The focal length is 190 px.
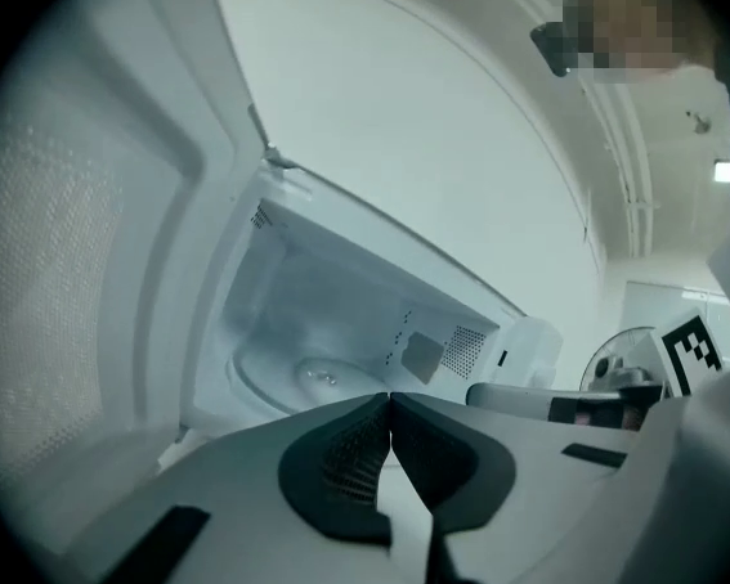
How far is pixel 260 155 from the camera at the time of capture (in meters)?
0.120

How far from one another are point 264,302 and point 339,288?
14.5 cm

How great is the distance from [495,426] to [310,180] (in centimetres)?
18.4

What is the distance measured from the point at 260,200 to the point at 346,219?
7.1 centimetres

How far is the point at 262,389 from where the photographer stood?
0.196m

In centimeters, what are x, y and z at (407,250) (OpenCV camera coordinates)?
(3.8, -3.8, 17.0)

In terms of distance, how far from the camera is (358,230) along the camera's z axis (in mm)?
157

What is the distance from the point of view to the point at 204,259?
12.4 centimetres

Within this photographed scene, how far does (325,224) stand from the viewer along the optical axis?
15.0 centimetres

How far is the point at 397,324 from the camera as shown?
1.321 feet

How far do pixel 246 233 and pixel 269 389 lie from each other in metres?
0.173

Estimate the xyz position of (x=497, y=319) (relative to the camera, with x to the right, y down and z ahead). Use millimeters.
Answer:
(173, 35, 219)

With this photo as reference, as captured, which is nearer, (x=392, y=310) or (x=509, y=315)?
(x=509, y=315)

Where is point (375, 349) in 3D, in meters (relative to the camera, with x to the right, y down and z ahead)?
(0.021, 0.124, 0.408)

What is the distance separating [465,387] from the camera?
22.6 cm

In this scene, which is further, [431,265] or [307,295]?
[307,295]

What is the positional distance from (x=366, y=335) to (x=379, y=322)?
39 millimetres

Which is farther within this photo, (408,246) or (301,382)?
(301,382)

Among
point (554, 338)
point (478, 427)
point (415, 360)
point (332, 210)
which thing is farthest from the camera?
point (415, 360)

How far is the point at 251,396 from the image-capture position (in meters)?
0.178

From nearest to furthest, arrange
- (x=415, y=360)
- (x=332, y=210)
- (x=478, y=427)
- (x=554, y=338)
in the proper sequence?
(x=478, y=427), (x=332, y=210), (x=554, y=338), (x=415, y=360)

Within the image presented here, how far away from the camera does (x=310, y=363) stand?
1.047 feet

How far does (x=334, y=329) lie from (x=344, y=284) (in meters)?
0.095
